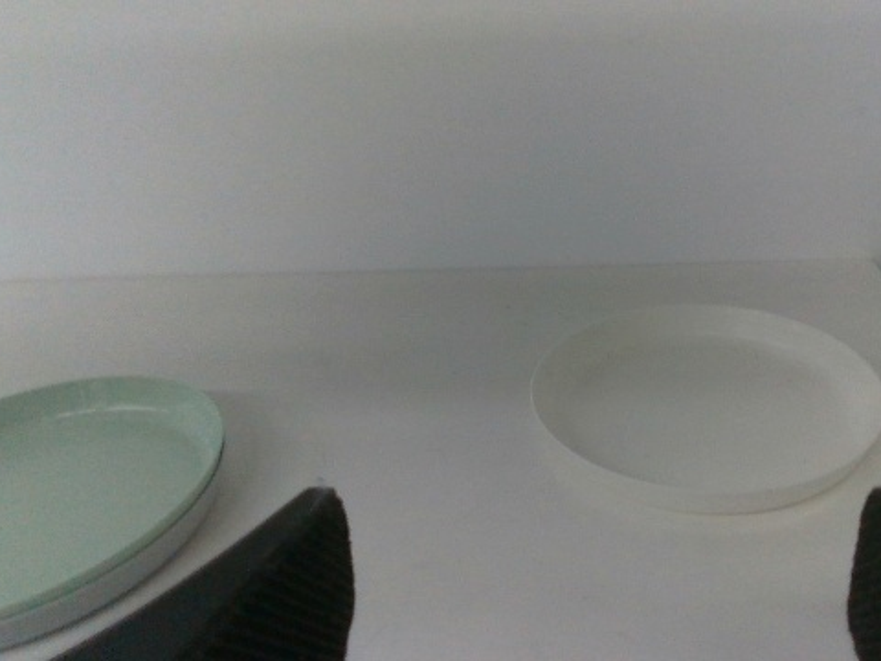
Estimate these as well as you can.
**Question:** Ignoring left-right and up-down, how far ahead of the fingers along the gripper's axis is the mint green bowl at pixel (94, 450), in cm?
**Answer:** 29.6 centimeters.

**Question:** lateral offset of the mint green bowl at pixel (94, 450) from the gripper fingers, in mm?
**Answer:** That's 257 millimeters to the left.

